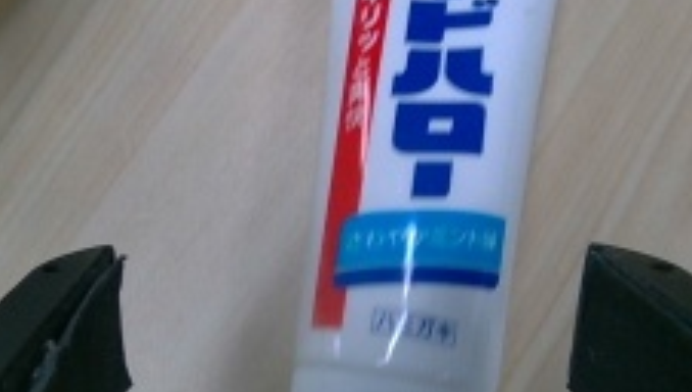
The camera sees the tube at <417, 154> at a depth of 13 cm.
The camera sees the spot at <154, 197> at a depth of 16 cm.
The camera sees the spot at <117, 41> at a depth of 17 cm.
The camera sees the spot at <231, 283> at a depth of 16 cm.
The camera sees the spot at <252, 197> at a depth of 16 cm.
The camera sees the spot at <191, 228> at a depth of 16 cm.
